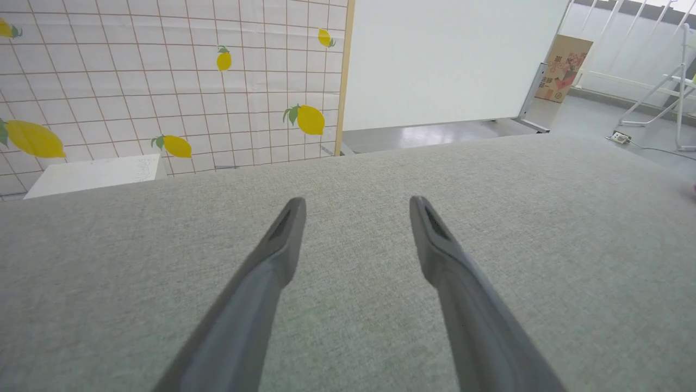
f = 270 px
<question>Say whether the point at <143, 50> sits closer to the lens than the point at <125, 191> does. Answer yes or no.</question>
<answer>No</answer>
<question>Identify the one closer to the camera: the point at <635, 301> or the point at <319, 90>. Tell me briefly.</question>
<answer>The point at <635, 301>, it seems.</answer>
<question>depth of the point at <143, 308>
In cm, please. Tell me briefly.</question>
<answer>Maybe 11.5 centimetres.</answer>
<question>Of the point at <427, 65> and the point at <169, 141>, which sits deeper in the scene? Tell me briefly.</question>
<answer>The point at <427, 65> is deeper.</answer>
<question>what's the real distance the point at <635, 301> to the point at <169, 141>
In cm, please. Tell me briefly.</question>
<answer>approx 77.8 centimetres</answer>
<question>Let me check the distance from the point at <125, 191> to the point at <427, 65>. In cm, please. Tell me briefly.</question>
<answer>approx 107.1 centimetres</answer>
